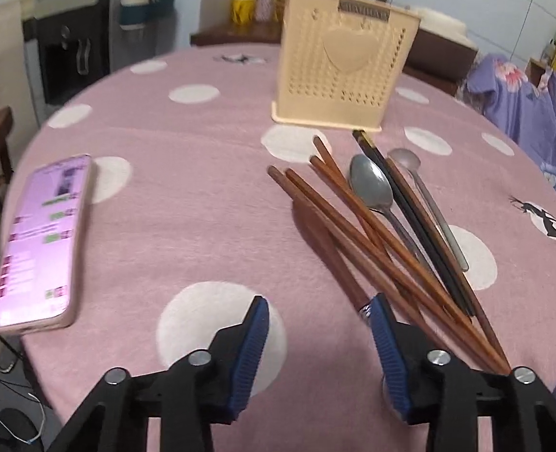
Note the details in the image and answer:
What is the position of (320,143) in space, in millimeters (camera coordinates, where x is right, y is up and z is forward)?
(41, 83, 287)

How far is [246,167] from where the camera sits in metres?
0.253

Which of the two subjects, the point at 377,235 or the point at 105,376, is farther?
the point at 377,235

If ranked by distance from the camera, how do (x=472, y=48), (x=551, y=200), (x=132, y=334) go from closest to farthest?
(x=132, y=334) → (x=551, y=200) → (x=472, y=48)

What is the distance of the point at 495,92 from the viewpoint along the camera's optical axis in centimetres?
59.2

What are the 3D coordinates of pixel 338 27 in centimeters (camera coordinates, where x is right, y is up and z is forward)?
(5.2, 19.3, 23.8)

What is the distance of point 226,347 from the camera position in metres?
0.086

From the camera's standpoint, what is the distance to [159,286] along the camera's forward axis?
0.541 ft

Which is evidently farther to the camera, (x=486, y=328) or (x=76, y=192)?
(x=76, y=192)

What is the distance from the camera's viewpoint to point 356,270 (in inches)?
7.32

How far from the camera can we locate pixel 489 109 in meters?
0.631

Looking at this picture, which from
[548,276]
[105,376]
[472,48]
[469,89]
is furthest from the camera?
[469,89]

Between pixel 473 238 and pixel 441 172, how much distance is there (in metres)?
0.099

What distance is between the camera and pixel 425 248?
0.204 metres

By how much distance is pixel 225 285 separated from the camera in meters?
0.170

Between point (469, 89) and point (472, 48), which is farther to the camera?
point (469, 89)

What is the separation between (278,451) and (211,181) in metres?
0.196

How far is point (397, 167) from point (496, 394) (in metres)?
0.253

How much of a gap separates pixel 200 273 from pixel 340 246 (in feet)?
0.303

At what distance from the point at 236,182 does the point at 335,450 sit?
200 millimetres

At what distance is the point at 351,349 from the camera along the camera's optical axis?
0.148m

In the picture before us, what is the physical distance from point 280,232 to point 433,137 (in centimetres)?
28.4

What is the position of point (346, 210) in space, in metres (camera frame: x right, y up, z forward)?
(0.053, 0.012, 0.227)
